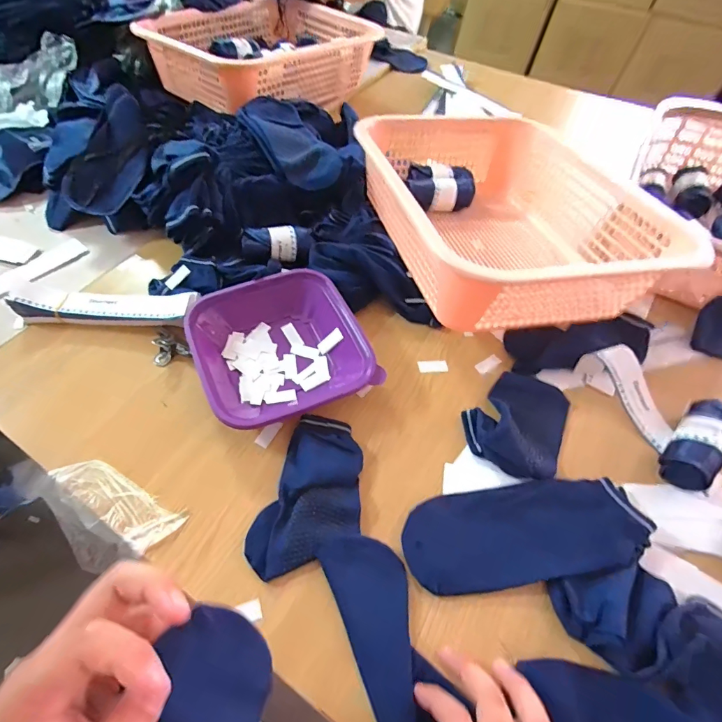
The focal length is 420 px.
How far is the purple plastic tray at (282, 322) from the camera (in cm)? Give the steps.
Edges: (198, 374), (356, 319)
Physical span ≈ 19.8 cm
Span in the image = sqrt((356 - 198)^2 + (374 - 319)^2) = 167 px
Distance = focal length * physical span / span in the image = 420 * 19.8 / 167 = 49.8 cm
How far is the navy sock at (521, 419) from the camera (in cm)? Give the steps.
Edges: (461, 416), (568, 416)
Physical span ≈ 11.5 cm
Span in the image = 568 - 461 = 107 px
Distance = focal length * physical span / span in the image = 420 * 11.5 / 107 = 45.1 cm
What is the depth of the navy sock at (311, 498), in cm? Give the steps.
Edges: (340, 421), (266, 581)
Physical span ≈ 17.2 cm
Span in the image = sqrt((340 - 266)^2 + (581 - 421)^2) = 176 px
Distance = focal length * physical span / span in the image = 420 * 17.2 / 176 = 41.0 cm
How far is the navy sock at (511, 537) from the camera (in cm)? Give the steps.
Edges: (404, 558), (649, 519)
Physical span ≈ 22.9 cm
Span in the image = sqrt((649 - 404)^2 + (558 - 519)^2) = 248 px
Distance = focal length * physical span / span in the image = 420 * 22.9 / 248 = 38.8 cm
